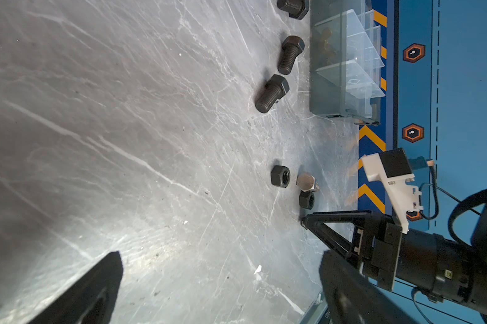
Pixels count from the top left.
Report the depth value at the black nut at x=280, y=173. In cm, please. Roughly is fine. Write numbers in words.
Twenty-five centimetres.
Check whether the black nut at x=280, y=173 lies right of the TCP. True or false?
True.
